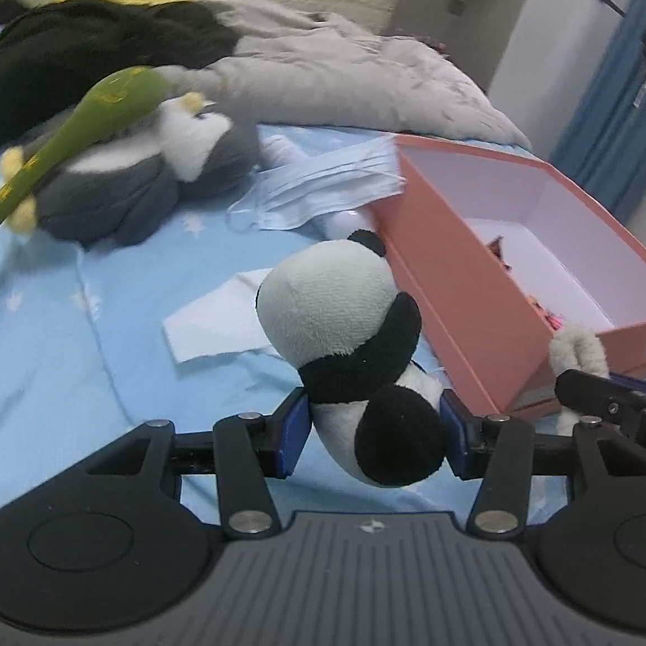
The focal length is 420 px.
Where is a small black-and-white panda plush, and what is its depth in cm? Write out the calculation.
Location: (334, 311)
Opposite edges: (305, 250), (424, 478)
Apparent span = sqrt((424 - 305)**2 + (478 - 250)**2) = 257 px
Actual span ~ 8.9 cm
Distance = focal length * actual span / apparent span = 420 * 8.9 / 257 = 14.5 cm
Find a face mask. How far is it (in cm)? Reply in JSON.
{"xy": [346, 178], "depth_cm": 44.5}
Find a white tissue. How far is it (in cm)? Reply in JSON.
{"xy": [219, 321], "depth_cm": 34.2}
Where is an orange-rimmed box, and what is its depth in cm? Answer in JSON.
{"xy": [568, 254], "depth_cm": 58.1}
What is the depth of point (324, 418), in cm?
13.9
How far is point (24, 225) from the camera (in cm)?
27.8
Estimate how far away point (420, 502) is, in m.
0.266
